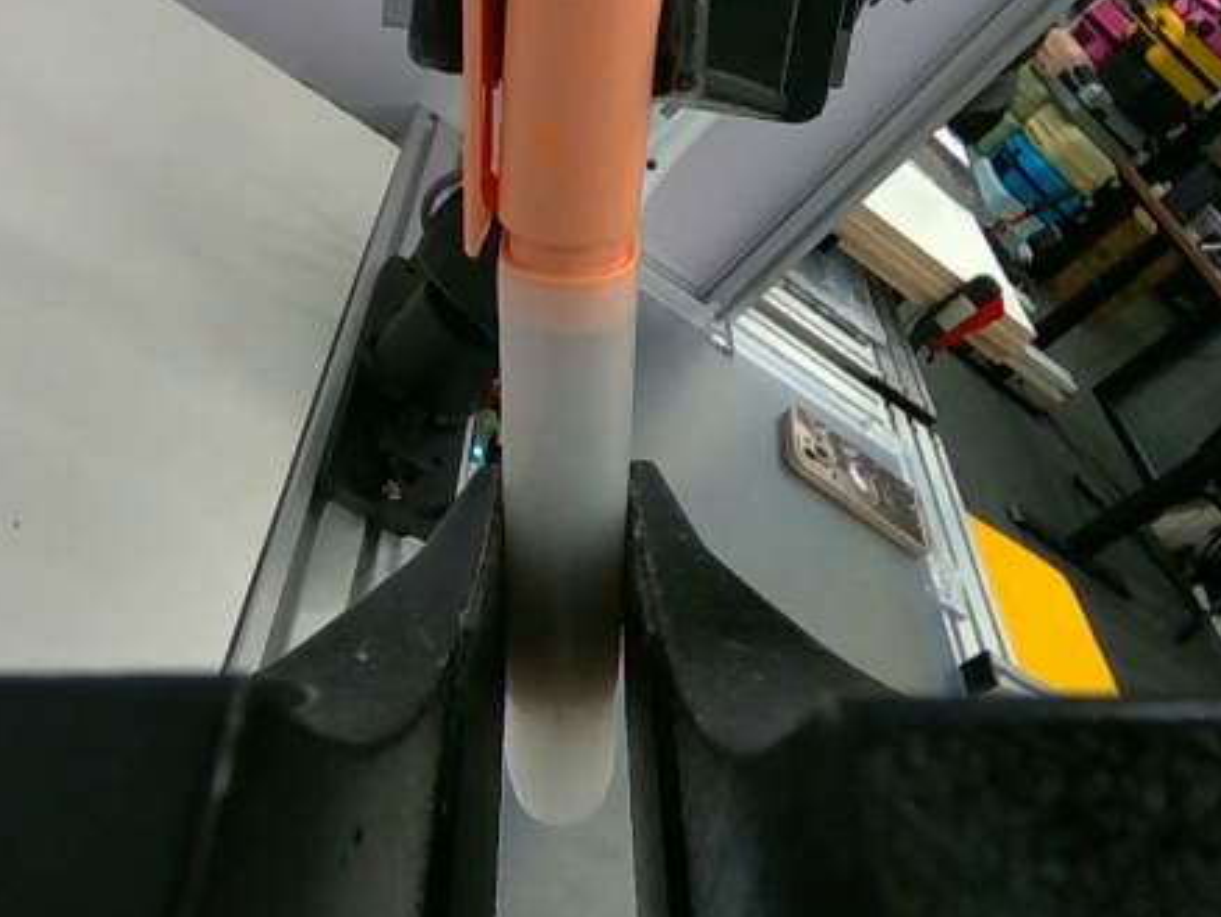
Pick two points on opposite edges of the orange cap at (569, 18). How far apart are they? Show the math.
Real size ≈ 1.7 cm
Edge pixels: (467, 14), (657, 23)
Size in the image = √((657 − 467)² + (23 − 14)²) = 190 px
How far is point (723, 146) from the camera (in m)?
0.833
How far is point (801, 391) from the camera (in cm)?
91.5
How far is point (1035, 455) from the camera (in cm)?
388.4
